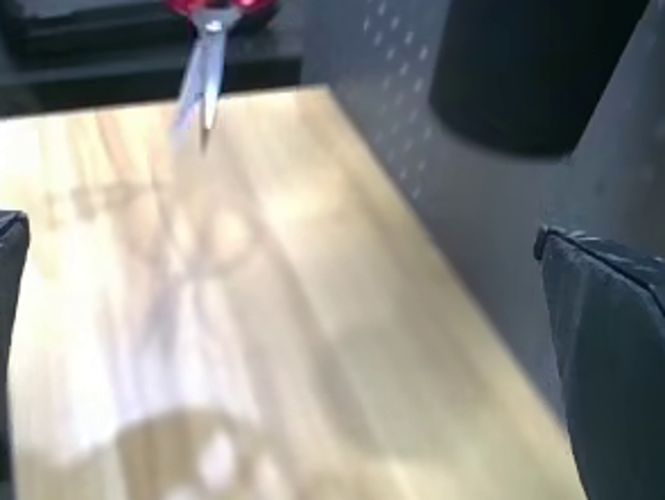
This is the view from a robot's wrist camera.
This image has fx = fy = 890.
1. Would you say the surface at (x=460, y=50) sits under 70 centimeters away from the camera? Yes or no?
yes
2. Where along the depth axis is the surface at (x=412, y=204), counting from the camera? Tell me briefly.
64.7 centimeters.
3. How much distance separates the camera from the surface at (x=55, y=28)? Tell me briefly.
Close to 96.4 centimeters.
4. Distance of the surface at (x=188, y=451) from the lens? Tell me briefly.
Looks like 46.1 centimeters.
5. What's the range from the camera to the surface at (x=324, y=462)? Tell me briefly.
Somewhere near 46.8 centimeters.
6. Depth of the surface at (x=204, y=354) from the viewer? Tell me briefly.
Close to 51.6 centimeters.
